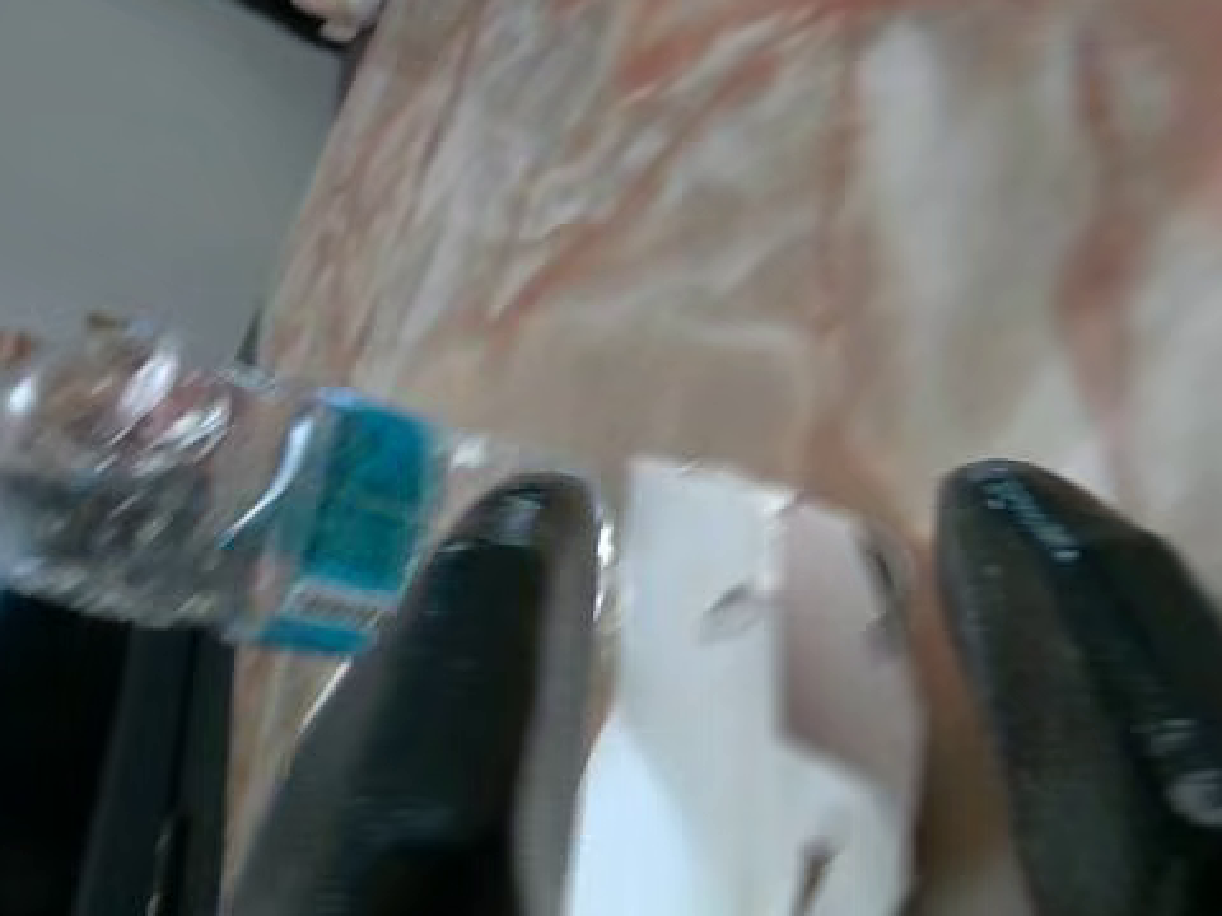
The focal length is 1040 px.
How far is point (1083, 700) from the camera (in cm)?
7.0
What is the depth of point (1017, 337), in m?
0.148
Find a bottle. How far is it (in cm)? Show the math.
Pixel: (136, 484)
Endpoints: (178, 624), (256, 371)
Apparent span = sqrt((256 - 178)**2 + (624 - 371)**2) = 265 px
Real span ~ 4.9 cm
Depth = focal length * real span / apparent span = 1040 * 4.9 / 265 = 19.2 cm
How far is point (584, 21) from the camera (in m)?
0.358
